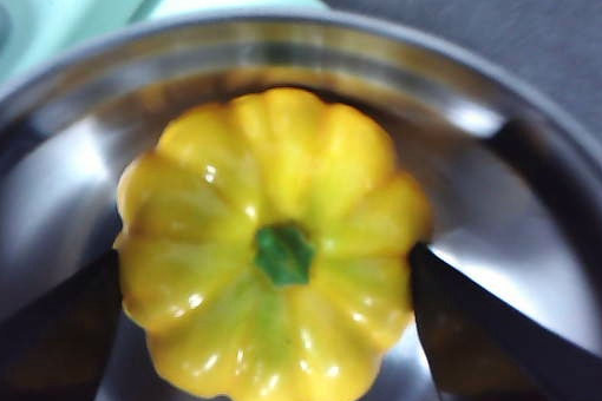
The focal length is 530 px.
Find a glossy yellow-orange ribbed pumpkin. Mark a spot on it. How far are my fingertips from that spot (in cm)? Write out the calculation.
Where the fingertips would meet: pixel (268, 266), depth: about 12.3 cm
Glossy yellow-orange ribbed pumpkin: pixel (272, 328), depth: about 11.7 cm
Ahead = object depth - fingertip depth = 11.7 - 12.3 = -0.6 cm
Right of the fingertips: about 0.1 cm
Down from the fingertips: about 1.2 cm
Distance = sqrt(ahead^2 + right^2 + down^2) = sqrt((-0.6)^2 + 0.1^2 + 1.2^2) = 1.3 cm
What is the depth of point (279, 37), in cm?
11.7
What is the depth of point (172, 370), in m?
0.12
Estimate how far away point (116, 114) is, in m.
0.13
